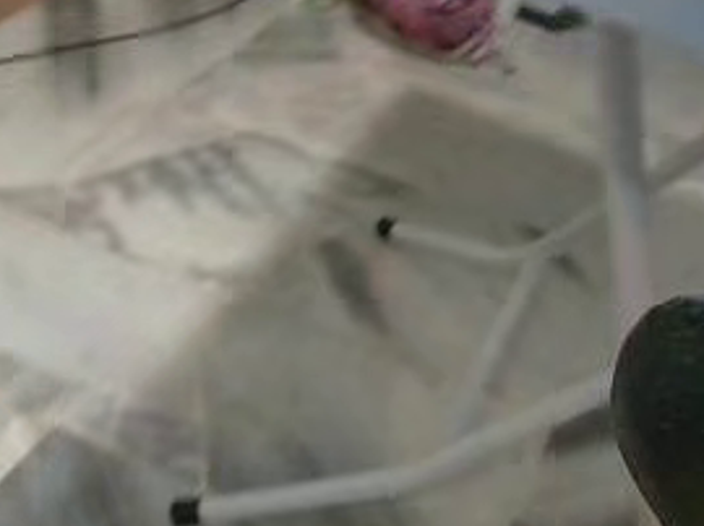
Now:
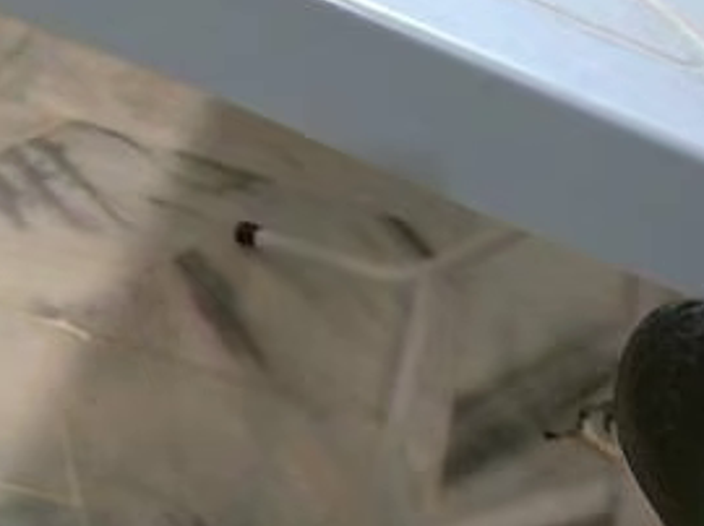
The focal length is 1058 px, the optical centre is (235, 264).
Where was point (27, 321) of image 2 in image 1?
[180, 280]
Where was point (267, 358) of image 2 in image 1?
[389, 328]
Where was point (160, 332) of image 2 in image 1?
[294, 298]
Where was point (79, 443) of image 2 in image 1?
[208, 375]
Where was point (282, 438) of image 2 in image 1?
[393, 394]
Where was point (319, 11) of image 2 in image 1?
out of view
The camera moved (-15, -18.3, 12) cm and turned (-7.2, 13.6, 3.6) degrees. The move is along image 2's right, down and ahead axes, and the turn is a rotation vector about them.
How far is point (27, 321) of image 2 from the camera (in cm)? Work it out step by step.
In image 1: (180, 280)
Lens distortion: small
Without the rotation = (180, 280) rotated by (7.2, -13.6, -3.6) degrees = (-84, 156)
Disparity in y = 156 - 321 = -165 px
Pixels from centre = 156 - 264 = -108 px
Depth = (focal length * move down - pixels from centre * move ahead) / disparity = (1058 * (-18.3) - (-108) * 12) / (-165) = (-19361.4 - (-1296)) / (-165) = -18065.4 / (-165) = 109.5 cm
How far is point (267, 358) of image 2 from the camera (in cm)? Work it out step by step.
In image 1: (389, 328)
Lens distortion: small
Without the rotation = (389, 328) rotated by (7.2, -13.6, -3.6) degrees = (136, 193)
Disparity in y = 193 - 358 = -165 px
Pixels from centre = 193 - 264 = -71 px
Depth = (focal length * move down - pixels from centre * move ahead) / disparity = (1058 * (-18.3) - (-71) * 12) / (-165) = (-19361.4 - (-852)) / (-165) = -18509.4 / (-165) = 112.2 cm
